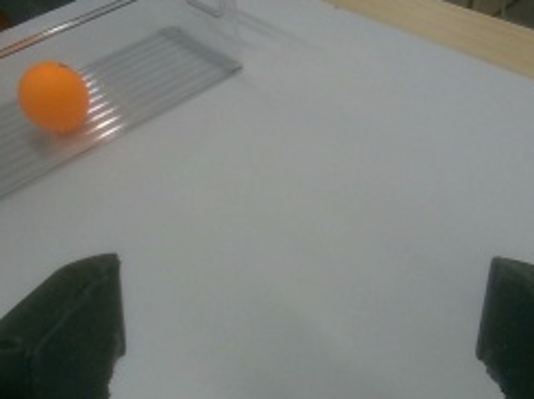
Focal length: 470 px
Width of the ball greater than 2 centimeters?
yes
Estimate the distance between the camera and the ball.
~27.5 centimeters
